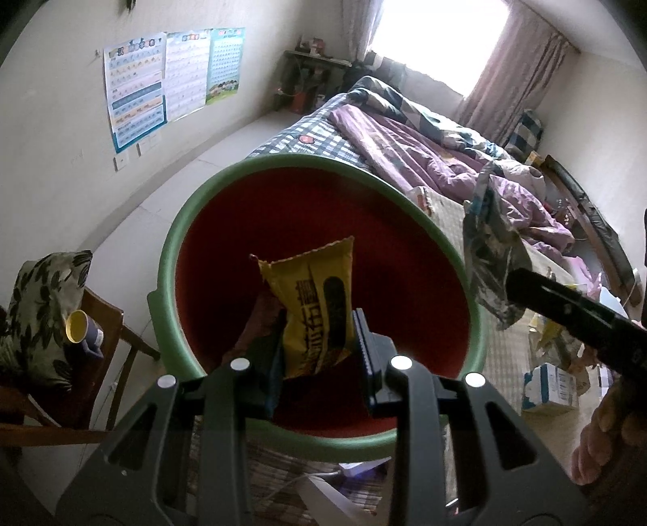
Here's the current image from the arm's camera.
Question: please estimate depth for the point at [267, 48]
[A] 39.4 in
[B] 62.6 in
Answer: B

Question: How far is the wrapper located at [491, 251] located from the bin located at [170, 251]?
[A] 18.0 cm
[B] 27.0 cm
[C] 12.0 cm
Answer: A

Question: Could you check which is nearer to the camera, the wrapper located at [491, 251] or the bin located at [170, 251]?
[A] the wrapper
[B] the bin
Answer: A

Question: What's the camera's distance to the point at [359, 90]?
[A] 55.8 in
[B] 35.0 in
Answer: A

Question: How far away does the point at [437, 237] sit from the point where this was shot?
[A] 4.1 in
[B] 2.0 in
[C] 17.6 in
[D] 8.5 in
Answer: D

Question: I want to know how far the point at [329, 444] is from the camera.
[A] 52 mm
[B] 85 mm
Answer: B

